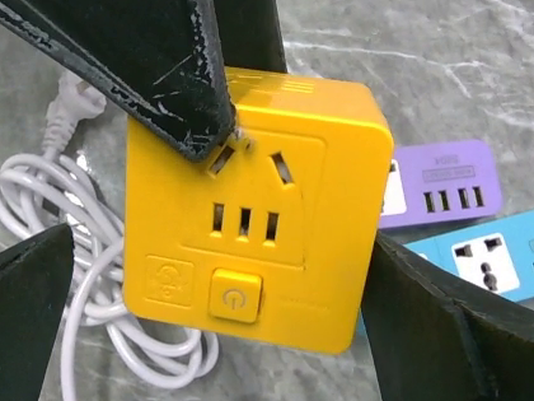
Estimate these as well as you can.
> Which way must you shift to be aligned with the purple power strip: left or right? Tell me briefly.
right
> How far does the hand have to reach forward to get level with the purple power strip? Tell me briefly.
11.2cm forward.
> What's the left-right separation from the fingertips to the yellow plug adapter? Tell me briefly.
Approximately 1.1cm to the right.
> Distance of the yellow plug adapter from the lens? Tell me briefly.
Depth: 11.5cm.
